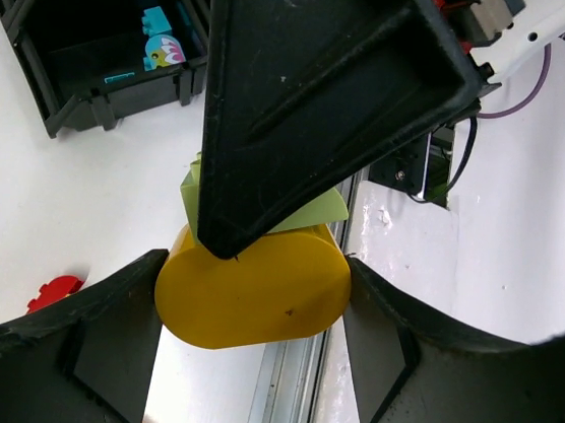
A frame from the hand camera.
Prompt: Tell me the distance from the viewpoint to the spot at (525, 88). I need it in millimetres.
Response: 613 millimetres.

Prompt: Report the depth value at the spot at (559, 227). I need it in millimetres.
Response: 565 millimetres.

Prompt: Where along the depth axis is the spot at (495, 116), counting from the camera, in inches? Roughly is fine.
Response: 23 inches.

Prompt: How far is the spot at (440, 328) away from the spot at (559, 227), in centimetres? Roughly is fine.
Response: 60 centimetres.

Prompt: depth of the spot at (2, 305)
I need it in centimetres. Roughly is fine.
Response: 36 centimetres.

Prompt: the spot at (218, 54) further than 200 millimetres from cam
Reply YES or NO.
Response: NO.

